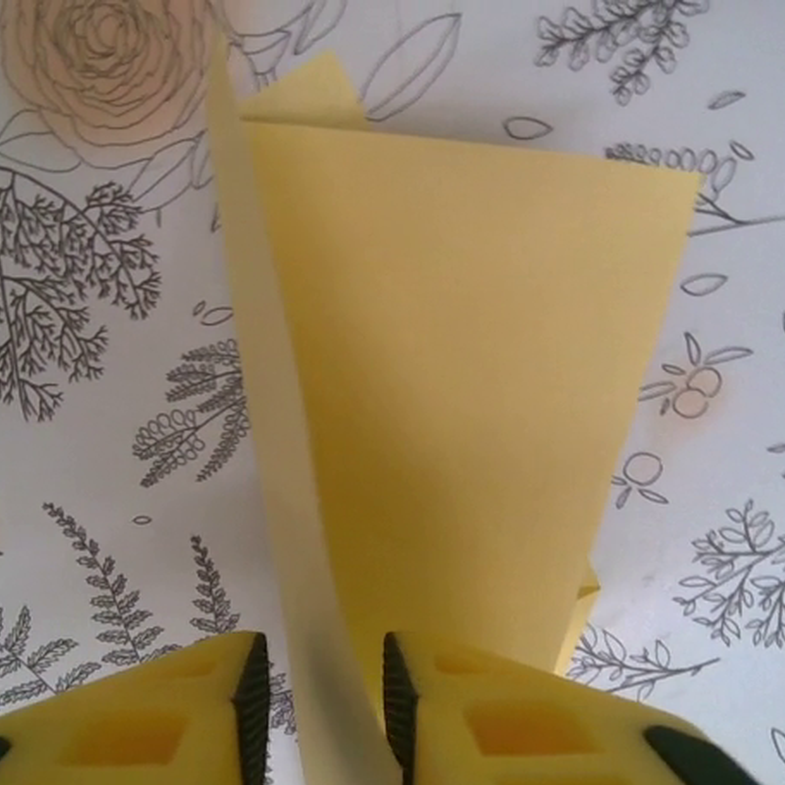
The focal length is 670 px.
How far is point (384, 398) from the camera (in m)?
0.112
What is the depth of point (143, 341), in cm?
11.7
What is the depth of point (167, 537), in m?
0.122
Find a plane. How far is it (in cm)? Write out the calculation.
Location: (481, 345)
Edges: (301, 741), (451, 140)
Size in the image = √((451 - 301)² + (741 - 140)²) = 619 px
Actual size ≈ 10.8 cm
Depth = focal length · actual size / size in the image = 670 · 10.8 / 619 = 11.7 cm
